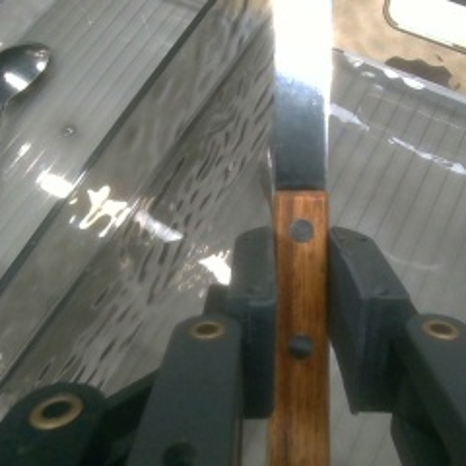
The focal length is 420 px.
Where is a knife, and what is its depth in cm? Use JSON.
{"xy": [301, 30], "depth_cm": 9.1}
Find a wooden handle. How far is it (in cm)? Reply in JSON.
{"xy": [299, 422], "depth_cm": 8.4}
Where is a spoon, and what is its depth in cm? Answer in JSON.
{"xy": [16, 66], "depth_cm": 25.7}
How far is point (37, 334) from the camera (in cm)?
13.0
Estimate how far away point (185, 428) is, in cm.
4.8
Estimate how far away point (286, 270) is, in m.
0.086
